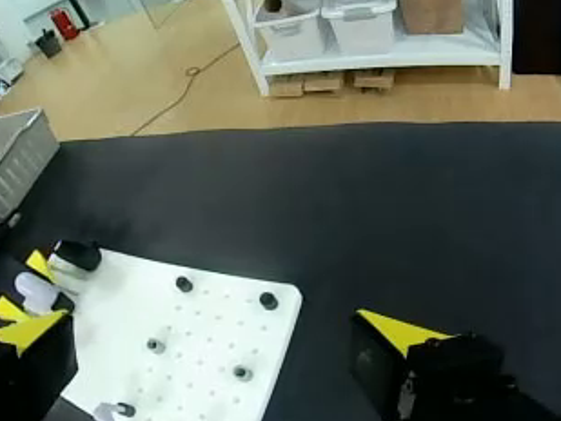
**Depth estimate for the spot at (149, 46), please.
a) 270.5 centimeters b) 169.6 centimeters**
a

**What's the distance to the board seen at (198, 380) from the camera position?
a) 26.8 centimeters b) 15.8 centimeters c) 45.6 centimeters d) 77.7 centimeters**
a

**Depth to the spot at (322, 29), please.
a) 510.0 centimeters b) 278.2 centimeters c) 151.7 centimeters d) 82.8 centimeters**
c

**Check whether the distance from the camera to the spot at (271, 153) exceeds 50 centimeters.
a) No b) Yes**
a

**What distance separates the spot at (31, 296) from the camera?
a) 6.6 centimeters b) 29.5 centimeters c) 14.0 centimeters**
b

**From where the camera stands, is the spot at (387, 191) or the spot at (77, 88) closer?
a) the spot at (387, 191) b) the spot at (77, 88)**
a

